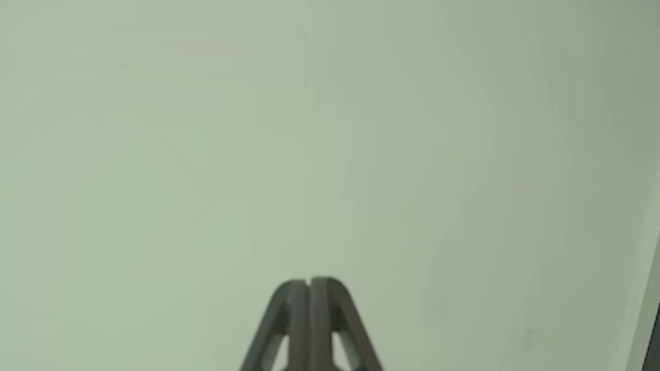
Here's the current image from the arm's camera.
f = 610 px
The picture puts the surface at column 449, row 6 at a depth of 60.3 centimetres.
The surface at column 527, row 316 sits 74.6 centimetres from the camera.
The surface at column 526, row 68 sits 63.3 centimetres from the camera.
The z-distance from the camera to the surface at column 155, row 1 is 56.8 centimetres.
The distance of the surface at column 247, row 107 from the surface at column 525, row 1 is about 28.4 centimetres.
The distance separating the surface at column 527, row 316 and the surface at column 402, row 285 is roughly 16.5 centimetres.
